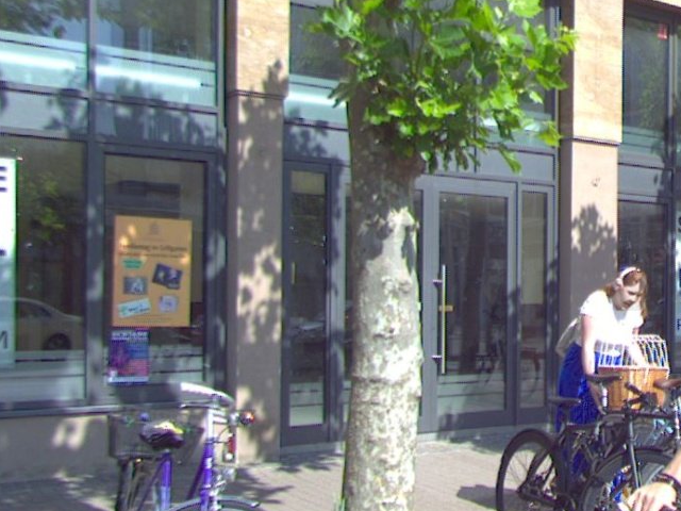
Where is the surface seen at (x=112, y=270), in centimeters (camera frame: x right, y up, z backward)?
(-170, -12, -888)

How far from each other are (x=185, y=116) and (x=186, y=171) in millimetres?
608

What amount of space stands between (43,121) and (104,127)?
45 cm

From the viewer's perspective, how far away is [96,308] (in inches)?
348

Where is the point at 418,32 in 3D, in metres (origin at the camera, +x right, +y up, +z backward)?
(0.35, 0.94, -4.70)

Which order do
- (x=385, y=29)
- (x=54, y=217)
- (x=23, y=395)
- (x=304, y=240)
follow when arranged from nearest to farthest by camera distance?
(x=385, y=29)
(x=23, y=395)
(x=54, y=217)
(x=304, y=240)

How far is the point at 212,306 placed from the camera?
924 centimetres

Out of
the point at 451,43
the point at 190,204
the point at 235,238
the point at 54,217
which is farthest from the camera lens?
the point at 54,217

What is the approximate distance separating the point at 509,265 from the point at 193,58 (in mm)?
3534

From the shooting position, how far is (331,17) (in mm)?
4524

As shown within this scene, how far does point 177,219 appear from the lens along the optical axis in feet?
30.2

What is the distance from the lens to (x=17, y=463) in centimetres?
850

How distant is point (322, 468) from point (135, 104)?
3144 millimetres

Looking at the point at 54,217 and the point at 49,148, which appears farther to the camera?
the point at 54,217

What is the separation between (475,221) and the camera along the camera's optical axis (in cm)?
1556

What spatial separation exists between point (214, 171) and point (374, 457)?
2.67m

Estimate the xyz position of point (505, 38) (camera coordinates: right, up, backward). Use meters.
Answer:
(0.77, 0.97, -4.90)

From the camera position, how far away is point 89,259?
8.77 m

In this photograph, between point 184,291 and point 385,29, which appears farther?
point 184,291

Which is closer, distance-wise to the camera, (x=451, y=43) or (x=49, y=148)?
(x=451, y=43)

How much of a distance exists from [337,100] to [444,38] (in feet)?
1.77

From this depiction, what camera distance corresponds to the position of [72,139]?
351 inches

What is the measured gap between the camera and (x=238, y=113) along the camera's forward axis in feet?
29.9
